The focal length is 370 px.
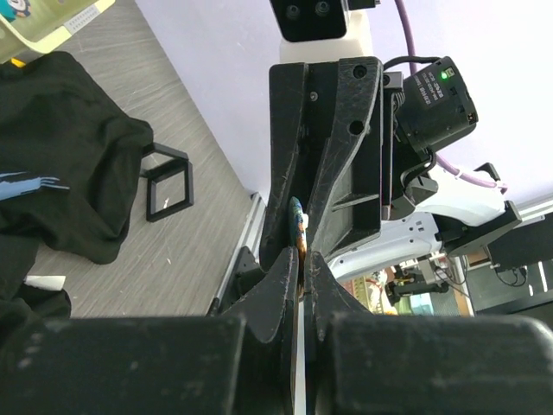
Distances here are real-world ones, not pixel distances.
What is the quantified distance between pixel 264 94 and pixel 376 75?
60.4 centimetres

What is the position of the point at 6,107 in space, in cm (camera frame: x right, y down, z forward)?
(-23.9, -8.9, 34.9)

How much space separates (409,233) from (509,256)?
0.663 meters

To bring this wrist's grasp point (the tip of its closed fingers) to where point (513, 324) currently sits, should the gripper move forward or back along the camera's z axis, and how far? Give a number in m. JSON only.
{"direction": "back", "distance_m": 0.116}

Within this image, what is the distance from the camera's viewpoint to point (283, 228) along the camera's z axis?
180 mm

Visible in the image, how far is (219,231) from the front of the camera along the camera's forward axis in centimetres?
66.9

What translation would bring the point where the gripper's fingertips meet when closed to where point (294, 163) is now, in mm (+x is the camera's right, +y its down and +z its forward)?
(1, -41, 44)

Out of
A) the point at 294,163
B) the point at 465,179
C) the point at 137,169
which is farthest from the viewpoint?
the point at 137,169

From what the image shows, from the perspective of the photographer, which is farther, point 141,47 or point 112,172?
point 141,47

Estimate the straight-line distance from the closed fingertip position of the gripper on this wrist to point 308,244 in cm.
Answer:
1.1

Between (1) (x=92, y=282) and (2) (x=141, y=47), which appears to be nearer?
(1) (x=92, y=282)

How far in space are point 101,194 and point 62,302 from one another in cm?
15.0

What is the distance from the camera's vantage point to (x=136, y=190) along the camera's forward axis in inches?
18.12

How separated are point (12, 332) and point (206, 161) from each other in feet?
1.724

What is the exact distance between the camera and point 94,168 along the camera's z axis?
1.402 ft

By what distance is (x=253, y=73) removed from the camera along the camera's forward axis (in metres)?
0.750

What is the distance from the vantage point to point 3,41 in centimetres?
31.9

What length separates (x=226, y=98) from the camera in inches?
30.67

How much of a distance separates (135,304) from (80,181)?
5.72 inches

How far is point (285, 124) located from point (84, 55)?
17.03 inches

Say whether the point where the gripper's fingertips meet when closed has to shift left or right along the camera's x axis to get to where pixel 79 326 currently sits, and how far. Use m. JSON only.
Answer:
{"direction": "left", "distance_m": 0.027}

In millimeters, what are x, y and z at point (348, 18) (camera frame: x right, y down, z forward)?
(43, -112, 219)

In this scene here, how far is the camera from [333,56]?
0.739ft

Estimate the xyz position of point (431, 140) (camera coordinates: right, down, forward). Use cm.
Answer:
(12.2, -5.3, 28.5)

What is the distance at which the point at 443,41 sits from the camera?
65.4cm

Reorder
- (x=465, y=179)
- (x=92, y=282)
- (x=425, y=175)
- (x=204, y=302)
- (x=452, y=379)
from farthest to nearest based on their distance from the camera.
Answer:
(x=204, y=302) > (x=465, y=179) > (x=92, y=282) > (x=425, y=175) > (x=452, y=379)

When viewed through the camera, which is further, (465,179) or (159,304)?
(159,304)
